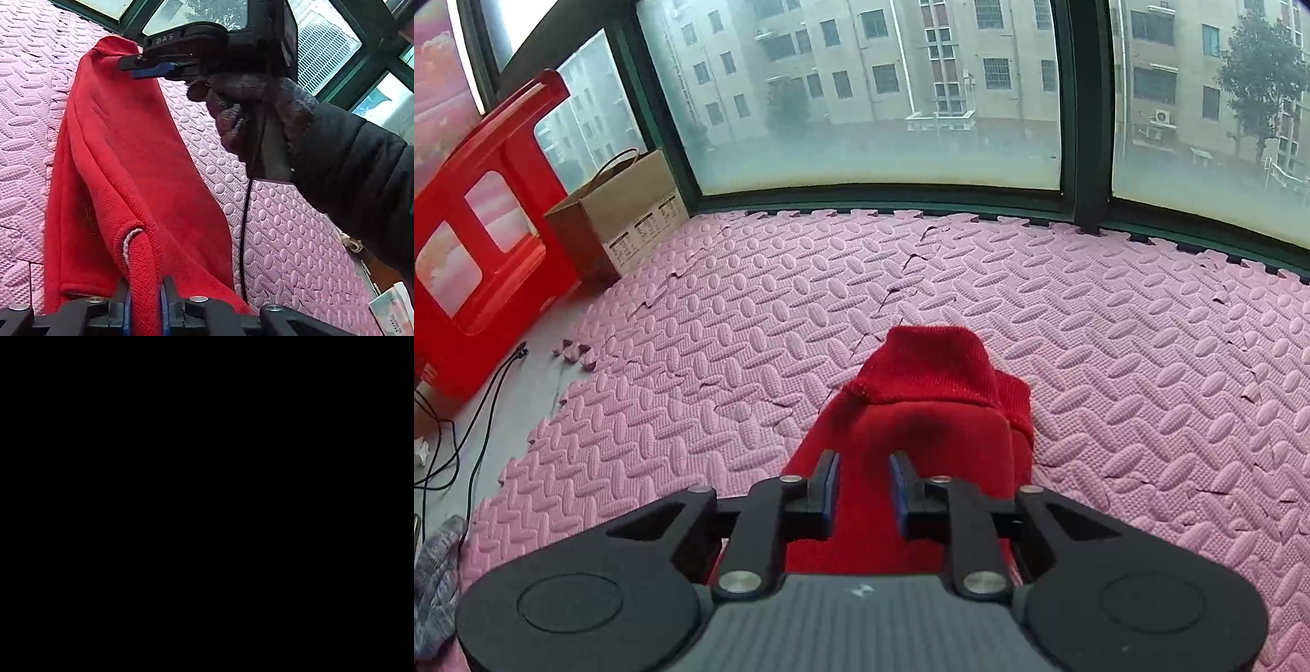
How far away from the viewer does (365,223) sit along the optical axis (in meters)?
0.285

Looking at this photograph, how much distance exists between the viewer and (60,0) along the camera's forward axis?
2.061 ft

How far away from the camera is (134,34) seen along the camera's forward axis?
2.383ft

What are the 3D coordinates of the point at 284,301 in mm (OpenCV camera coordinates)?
(93, 149, 373)

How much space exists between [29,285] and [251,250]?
0.275 meters

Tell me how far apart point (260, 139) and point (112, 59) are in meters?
0.223

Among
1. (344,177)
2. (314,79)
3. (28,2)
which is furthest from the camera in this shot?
(314,79)

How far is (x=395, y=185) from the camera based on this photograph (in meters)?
0.267

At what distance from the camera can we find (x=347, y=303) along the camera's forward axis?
49.5 centimetres

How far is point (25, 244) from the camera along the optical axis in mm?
203

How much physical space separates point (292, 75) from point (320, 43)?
724 millimetres

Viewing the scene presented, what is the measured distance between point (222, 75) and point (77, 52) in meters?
0.290

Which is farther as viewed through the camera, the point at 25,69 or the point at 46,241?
the point at 25,69

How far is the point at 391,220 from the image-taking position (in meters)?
0.271

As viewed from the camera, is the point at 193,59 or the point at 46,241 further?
the point at 193,59

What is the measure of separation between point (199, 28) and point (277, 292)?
0.954ft

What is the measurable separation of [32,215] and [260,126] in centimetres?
20.0

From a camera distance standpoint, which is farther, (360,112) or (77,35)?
(360,112)

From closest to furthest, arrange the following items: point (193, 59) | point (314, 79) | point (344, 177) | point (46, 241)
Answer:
point (46, 241) < point (344, 177) < point (193, 59) < point (314, 79)

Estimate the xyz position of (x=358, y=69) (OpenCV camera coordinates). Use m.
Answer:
(0.473, -0.306, 0.971)

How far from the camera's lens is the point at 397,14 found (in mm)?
865

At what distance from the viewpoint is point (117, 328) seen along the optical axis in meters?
0.091

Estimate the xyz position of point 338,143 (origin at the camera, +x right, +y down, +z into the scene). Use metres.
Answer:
(0.114, -0.023, 0.285)
